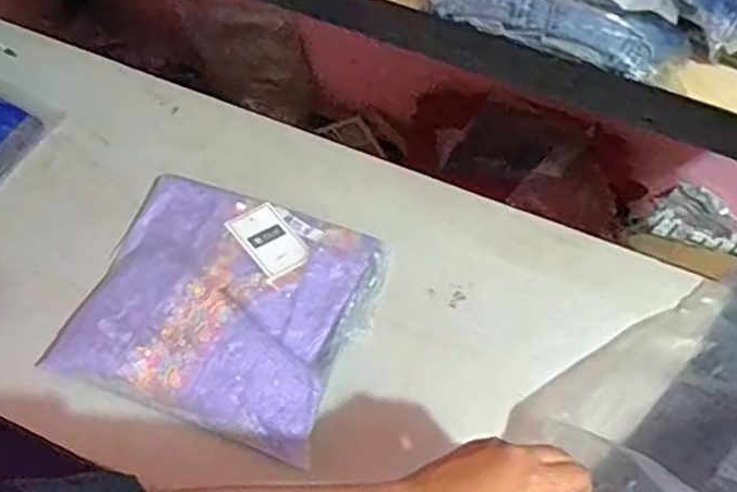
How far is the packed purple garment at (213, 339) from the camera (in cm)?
72.9
